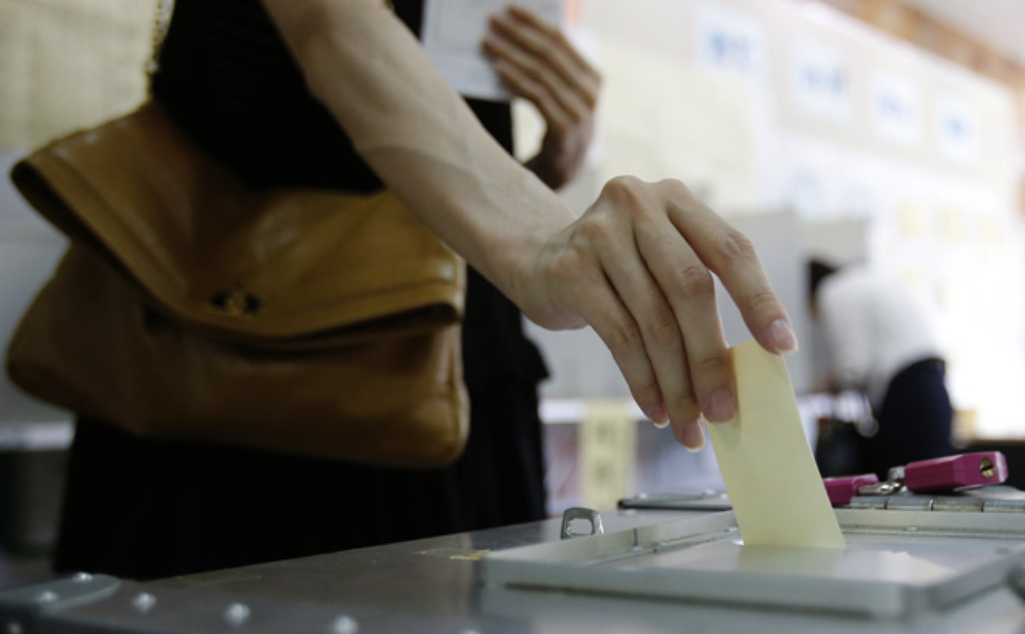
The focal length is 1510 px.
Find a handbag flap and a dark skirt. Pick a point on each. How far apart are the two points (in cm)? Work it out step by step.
Handbag flap: pixel (241, 238), depth: about 111.5 cm
Dark skirt: pixel (307, 494), depth: about 113.1 cm
Difference across the image: about 19.6 cm
Depth difference = 113.1 - 111.5 = 1.6 cm
Distance = sqrt(difference across the image^2 + depth difference^2) = sqrt(19.6^2 + 1.6^2) = 19.7 cm
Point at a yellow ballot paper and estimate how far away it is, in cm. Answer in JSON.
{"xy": [771, 460], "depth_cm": 81.5}
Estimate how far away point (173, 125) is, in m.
1.14
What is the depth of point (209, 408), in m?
1.07
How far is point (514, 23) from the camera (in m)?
1.27
